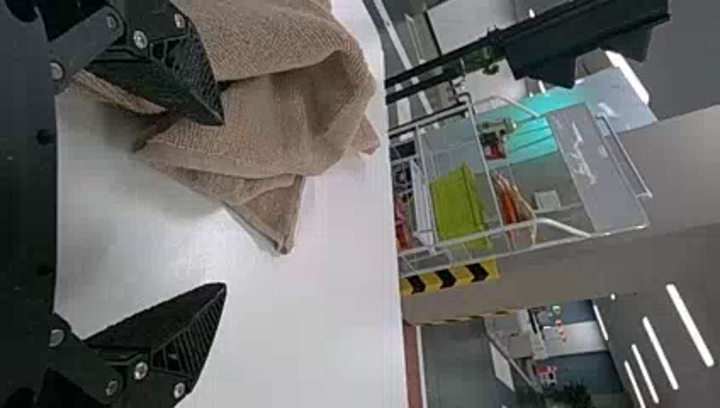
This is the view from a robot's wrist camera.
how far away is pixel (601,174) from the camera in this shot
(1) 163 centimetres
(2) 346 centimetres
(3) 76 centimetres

(1) 163 centimetres

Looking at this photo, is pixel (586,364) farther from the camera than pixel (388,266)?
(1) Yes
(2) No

(1) Yes

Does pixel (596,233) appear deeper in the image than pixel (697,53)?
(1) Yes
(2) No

(2) No

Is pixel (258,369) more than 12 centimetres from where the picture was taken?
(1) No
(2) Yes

(2) Yes

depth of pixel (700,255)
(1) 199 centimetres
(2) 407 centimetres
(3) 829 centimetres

(1) 199 centimetres

